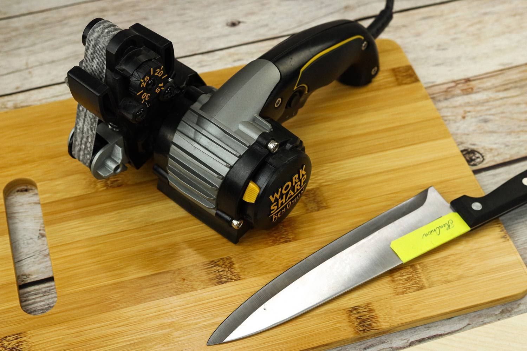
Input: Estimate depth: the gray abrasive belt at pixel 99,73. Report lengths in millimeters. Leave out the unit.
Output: 589
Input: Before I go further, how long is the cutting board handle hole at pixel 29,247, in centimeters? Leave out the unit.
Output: 10.6
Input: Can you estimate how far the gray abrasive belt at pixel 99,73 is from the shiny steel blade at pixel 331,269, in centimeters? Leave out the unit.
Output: 21.7
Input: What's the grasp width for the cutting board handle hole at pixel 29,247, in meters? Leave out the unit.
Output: 0.028
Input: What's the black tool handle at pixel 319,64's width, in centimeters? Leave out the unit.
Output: 4.6
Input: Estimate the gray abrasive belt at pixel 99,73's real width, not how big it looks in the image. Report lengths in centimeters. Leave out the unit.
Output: 1.7
